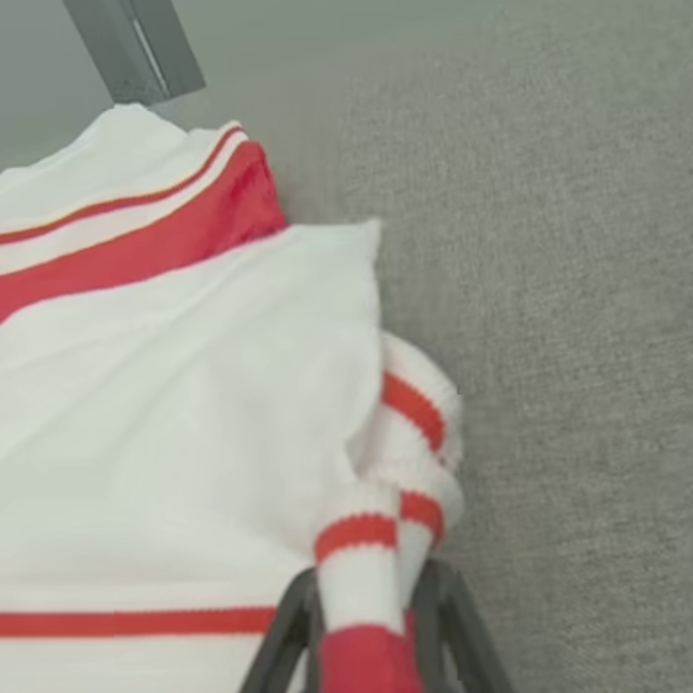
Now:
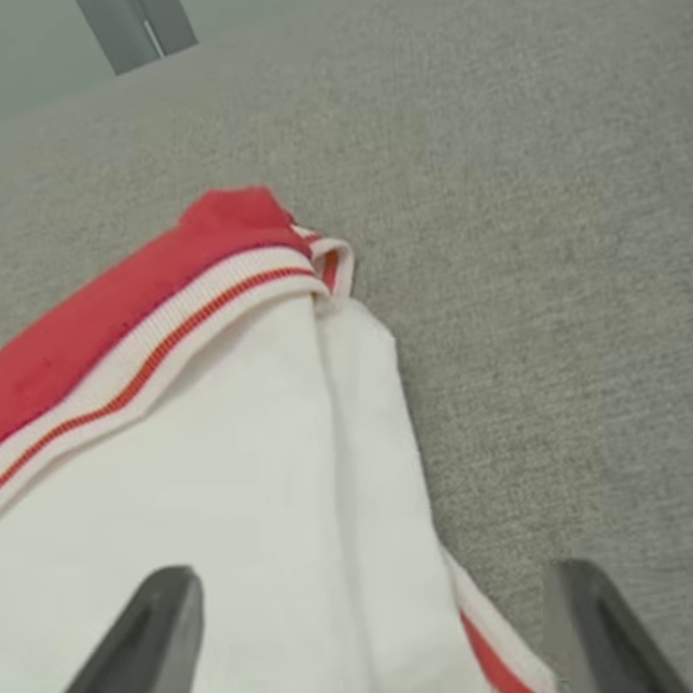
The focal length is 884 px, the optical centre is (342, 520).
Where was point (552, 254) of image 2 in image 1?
[583, 457]
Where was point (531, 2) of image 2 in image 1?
[561, 108]
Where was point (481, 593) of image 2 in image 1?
out of view
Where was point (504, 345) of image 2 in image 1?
[527, 574]
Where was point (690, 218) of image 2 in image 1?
out of view
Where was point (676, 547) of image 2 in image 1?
out of view
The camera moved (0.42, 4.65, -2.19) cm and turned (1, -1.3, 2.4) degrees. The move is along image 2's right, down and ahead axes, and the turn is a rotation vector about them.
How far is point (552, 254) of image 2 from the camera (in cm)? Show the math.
In image 1: (583, 457)
Lens distortion: small
Without the rotation = (583, 457) rotated by (-1, 1.3, -2.4) degrees = (602, 462)
Parallax in y = 462 − 254 = 208 px
Pixels from centre = 462 − 520 = -58 px
Depth = (focal length × move down − pixels from centre × move ahead) / parallax = (884 × 4.65 − (-58) × (-2.19)) / 208 = (4110.6 − 127.02) / 208 = 3983.58 / 208 = 19.2 cm
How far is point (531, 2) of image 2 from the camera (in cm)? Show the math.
In image 1: (561, 108)
Lens distortion: small
Without the rotation = (561, 108) rotated by (-1, 1.3, -2.4) degrees = (563, 115)
Parallax in y = 115 − 2 = 113 px
Pixels from centre = 115 − 520 = -405 px
Depth = (focal length × move down − pixels from centre × move ahead) / parallax = (884 × 4.65 − (-405) × (-2.19)) / 113 = (4110.6 − 886.95) / 113 = 3223.65 / 113 = 28.5 cm
